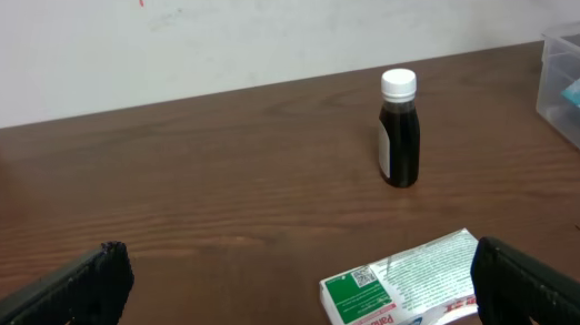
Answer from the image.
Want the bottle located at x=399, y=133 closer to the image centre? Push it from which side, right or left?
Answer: right
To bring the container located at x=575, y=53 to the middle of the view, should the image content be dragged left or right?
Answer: left
